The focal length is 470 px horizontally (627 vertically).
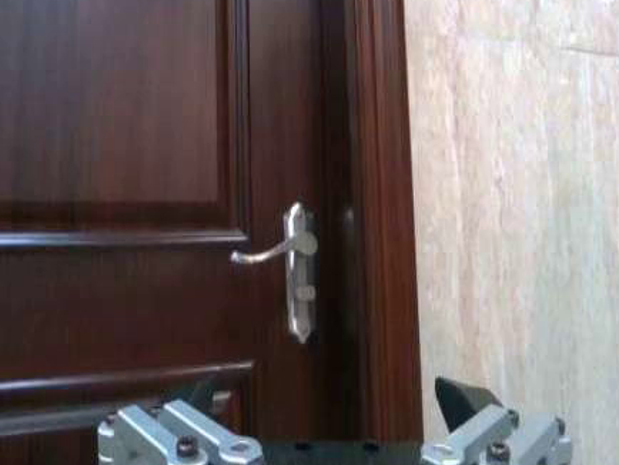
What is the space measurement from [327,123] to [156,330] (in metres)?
0.325

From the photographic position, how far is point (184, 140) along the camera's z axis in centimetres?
64.8

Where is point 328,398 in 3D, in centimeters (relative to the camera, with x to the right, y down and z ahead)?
(2.8, 17.6, 66.1)

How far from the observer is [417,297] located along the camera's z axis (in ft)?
1.956

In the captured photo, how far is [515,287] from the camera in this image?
656 mm

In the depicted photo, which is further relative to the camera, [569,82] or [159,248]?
[569,82]

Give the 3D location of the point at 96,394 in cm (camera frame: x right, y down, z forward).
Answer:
(-26.9, 15.3, 58.5)

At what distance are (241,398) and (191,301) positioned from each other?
12.0cm

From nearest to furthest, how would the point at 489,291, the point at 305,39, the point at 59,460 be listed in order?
the point at 59,460, the point at 489,291, the point at 305,39

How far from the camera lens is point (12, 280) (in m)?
0.570

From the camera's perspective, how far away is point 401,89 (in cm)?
61.8

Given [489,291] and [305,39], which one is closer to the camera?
[489,291]

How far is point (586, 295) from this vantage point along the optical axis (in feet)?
2.258

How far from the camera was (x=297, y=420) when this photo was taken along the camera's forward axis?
65.3 cm

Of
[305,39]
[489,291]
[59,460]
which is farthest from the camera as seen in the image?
[305,39]

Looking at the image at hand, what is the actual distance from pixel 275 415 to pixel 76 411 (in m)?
0.255

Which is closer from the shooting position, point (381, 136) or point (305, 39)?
point (381, 136)

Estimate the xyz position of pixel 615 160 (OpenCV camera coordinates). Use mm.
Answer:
(476, -84, 728)

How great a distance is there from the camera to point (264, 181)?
2.207 ft

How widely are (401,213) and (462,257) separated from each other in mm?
109

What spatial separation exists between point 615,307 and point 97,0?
818 millimetres

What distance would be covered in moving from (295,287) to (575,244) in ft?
1.363

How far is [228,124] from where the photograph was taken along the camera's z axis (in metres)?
0.667
